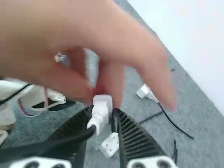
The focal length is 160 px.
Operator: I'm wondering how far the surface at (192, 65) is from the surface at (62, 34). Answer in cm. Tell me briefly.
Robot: 50cm or so.
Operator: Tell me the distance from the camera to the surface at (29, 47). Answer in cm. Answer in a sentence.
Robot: It's roughly 8cm from the lens.
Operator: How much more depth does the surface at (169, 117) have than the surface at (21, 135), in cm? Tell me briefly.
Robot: Looks like 12cm.
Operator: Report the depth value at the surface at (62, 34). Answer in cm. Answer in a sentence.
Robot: I'd estimate 8cm.
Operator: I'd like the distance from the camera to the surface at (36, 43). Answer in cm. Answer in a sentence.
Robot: It's about 8cm away.
